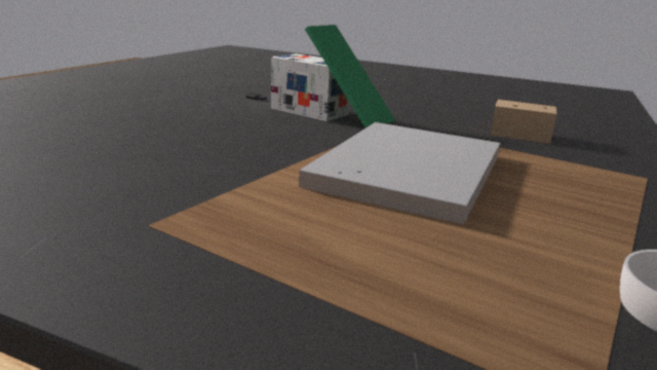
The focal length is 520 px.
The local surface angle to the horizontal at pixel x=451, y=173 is 0°.
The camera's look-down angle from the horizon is 22°.
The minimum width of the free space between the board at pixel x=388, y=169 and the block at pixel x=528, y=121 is 98 mm.
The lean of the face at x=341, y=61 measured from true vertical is 43°.
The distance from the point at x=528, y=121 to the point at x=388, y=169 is 281 mm.
